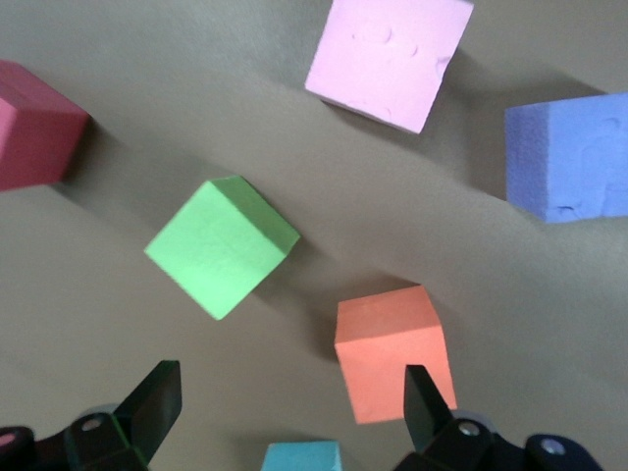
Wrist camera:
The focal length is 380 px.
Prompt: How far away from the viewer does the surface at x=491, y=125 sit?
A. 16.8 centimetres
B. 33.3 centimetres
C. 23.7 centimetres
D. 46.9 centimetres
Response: C

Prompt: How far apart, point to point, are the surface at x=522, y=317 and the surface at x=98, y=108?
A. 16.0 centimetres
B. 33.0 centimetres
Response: B

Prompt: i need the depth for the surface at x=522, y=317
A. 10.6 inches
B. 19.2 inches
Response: A

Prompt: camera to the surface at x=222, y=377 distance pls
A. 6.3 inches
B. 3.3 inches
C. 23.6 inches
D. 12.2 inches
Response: D

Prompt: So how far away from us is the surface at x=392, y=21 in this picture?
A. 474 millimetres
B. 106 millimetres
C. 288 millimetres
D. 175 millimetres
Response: D

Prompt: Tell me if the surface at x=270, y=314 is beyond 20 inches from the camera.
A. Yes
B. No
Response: B

